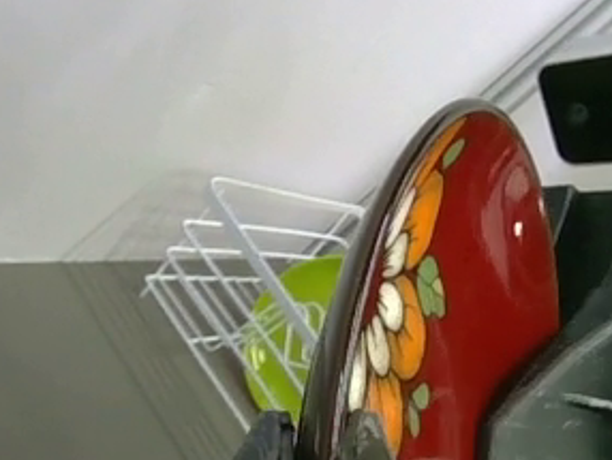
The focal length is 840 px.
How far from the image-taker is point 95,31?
43.1 cm

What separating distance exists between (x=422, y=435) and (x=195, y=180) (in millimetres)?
470

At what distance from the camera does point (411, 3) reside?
0.625 metres

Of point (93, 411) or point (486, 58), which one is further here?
point (486, 58)

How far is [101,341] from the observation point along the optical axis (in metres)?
0.569

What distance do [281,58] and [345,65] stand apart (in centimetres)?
8.2

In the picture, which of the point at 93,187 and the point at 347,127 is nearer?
the point at 93,187

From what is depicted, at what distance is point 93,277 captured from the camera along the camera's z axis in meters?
0.613

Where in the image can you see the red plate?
[463,302]

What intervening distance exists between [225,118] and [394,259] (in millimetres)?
431

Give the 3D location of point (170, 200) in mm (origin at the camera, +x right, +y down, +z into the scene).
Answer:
(-102, -21, 633)

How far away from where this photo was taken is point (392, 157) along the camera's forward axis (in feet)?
2.881

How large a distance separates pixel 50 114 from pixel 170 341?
227 millimetres

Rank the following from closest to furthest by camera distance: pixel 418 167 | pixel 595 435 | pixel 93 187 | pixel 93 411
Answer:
pixel 418 167, pixel 595 435, pixel 93 411, pixel 93 187

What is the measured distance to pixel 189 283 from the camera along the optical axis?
703mm

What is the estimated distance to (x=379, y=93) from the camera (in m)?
0.720

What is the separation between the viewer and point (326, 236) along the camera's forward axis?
34.45 inches

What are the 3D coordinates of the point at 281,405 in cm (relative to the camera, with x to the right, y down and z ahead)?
(-1.9, 13.8, 64.7)
